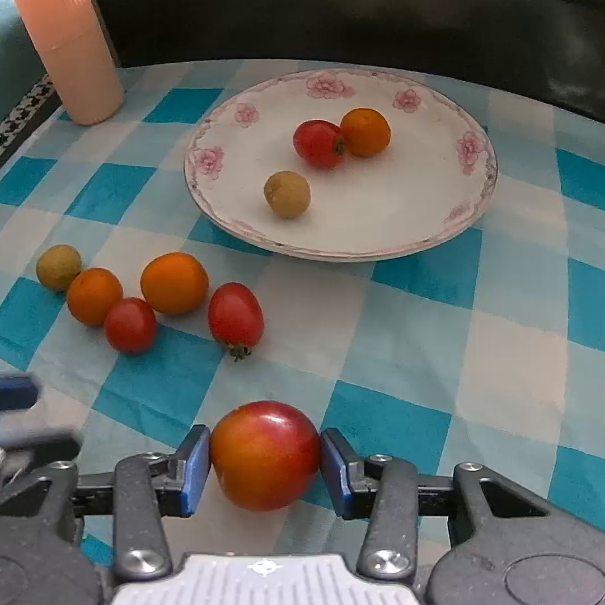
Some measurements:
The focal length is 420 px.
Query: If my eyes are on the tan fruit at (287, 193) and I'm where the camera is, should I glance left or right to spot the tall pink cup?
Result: Left
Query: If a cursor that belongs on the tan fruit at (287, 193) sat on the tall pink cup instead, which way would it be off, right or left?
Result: Left
